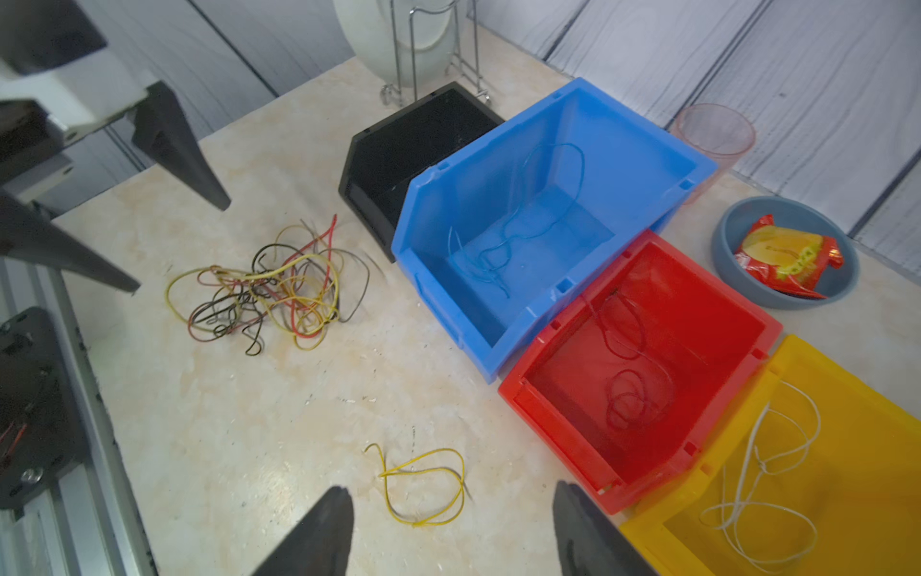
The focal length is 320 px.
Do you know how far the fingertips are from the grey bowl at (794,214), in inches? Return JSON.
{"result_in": 17.0}

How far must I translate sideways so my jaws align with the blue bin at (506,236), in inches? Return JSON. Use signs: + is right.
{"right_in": 2.3}

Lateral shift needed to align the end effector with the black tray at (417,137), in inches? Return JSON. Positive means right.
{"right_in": -1.9}

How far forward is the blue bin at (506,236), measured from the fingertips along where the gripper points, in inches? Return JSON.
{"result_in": 11.9}

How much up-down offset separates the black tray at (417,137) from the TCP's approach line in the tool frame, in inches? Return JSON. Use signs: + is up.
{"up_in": 3.3}

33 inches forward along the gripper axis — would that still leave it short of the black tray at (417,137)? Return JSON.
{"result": false}

